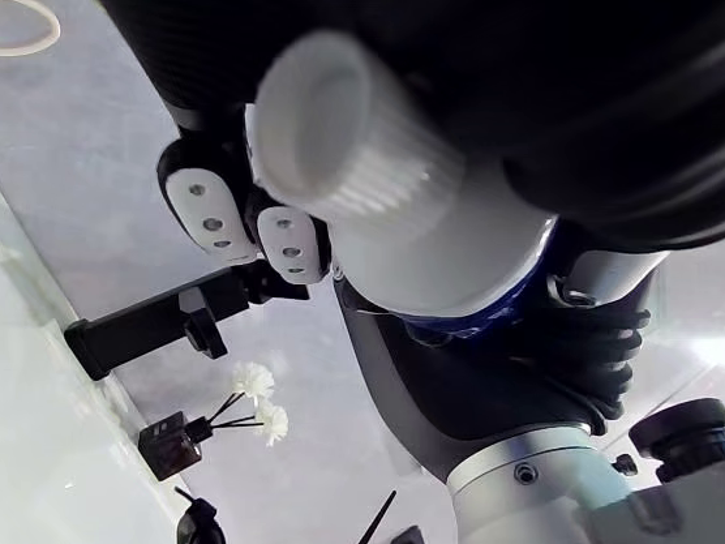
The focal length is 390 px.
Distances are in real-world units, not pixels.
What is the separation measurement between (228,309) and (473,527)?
32.4cm

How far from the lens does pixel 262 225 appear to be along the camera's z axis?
10.0 centimetres

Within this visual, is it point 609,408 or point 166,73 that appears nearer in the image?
point 166,73

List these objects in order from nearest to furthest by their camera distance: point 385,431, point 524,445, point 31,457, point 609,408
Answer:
point 524,445
point 609,408
point 31,457
point 385,431

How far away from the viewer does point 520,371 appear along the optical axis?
142 millimetres

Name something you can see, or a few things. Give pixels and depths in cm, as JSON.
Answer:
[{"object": "white cap", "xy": [351, 131], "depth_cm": 5.9}]

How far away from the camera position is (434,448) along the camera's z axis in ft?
0.419

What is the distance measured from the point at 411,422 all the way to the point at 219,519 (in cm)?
44.8

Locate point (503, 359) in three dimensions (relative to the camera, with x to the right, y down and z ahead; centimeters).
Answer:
(5.3, 3.3, 14.4)

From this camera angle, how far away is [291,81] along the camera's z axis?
0.209 feet

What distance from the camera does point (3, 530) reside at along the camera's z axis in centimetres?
26.1

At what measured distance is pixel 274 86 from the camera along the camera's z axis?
65 millimetres

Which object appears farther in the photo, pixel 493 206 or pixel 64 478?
pixel 64 478

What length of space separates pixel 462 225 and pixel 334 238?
0.092ft

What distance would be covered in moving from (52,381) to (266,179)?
30.6 centimetres

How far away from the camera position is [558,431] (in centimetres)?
11.1

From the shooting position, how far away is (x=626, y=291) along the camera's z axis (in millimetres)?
107

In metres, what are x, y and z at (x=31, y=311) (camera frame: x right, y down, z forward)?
(-0.228, 0.028, 0.287)
